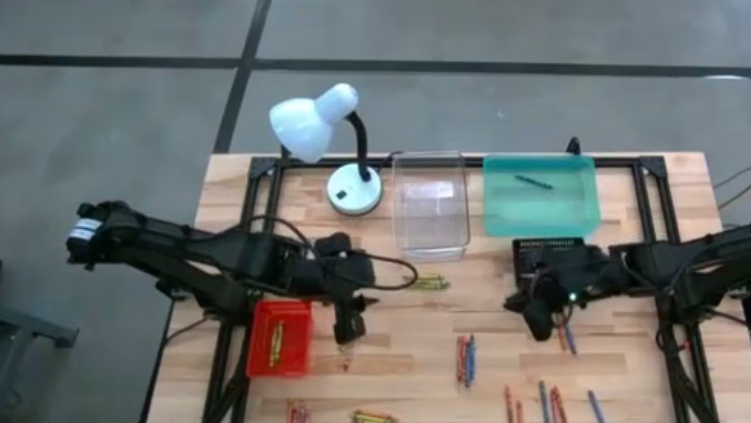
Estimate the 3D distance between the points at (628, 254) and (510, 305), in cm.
22.3
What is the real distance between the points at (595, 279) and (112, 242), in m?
0.663
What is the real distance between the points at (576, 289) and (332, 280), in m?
0.380
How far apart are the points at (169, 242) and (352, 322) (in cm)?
28.2
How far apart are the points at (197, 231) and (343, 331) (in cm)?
25.9
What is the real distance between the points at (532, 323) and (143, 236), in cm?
56.8
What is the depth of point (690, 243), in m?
0.717
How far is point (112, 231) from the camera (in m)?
0.650
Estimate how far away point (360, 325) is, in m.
0.770
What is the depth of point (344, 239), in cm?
83.1
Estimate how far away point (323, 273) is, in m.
0.661
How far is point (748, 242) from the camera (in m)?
0.683
